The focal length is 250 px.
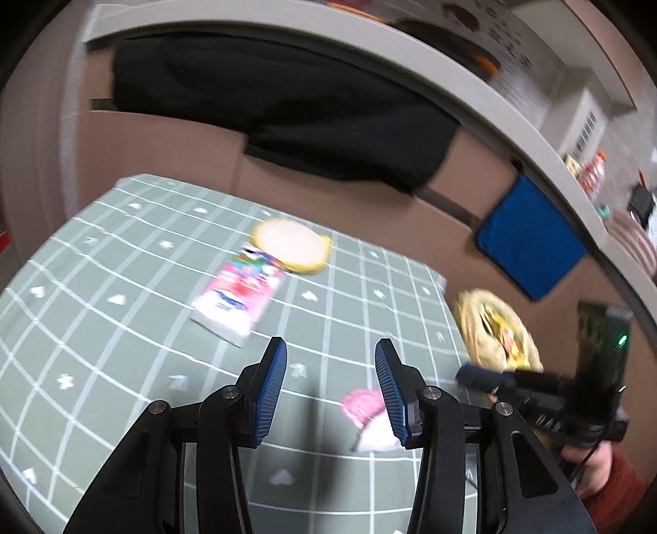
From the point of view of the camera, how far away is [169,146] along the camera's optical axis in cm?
35.0

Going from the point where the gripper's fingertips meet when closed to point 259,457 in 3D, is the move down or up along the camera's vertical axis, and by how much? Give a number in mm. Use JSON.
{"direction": "down", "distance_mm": 94}

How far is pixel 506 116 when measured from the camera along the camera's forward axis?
0.264 metres

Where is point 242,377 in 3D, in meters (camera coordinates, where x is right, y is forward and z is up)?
(-0.032, 0.084, -0.037)

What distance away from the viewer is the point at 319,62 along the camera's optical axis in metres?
0.262

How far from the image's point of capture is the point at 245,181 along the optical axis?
399 mm

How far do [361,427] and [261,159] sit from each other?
1.305 feet

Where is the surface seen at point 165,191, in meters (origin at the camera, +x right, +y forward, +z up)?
(-0.266, 0.328, 0.139)

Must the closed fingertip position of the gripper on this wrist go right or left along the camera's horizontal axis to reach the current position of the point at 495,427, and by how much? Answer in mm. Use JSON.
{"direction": "right", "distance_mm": 51}

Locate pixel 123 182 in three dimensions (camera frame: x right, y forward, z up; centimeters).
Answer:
(-34.9, 29.8, 16.0)

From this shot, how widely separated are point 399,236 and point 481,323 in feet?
0.698

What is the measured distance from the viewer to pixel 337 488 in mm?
141

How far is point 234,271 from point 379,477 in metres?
0.231

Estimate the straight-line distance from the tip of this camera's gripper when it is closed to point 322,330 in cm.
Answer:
13.1

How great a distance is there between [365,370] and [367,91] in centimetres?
36.2

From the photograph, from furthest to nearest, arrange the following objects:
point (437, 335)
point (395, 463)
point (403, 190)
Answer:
point (403, 190) > point (437, 335) > point (395, 463)

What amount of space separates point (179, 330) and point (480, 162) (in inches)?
19.06

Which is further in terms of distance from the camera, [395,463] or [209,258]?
[209,258]

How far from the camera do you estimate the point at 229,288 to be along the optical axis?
0.710ft

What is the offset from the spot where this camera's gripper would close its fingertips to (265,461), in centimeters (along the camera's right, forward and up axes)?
(-4.6, 1.1, -9.6)

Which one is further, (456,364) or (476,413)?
(456,364)

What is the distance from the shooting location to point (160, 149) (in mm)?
350

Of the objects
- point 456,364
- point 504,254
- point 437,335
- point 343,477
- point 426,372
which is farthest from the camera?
point 504,254

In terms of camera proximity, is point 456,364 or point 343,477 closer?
point 343,477

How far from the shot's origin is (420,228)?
1.426 ft

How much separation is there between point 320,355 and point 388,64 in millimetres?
391

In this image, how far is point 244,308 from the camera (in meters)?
0.210
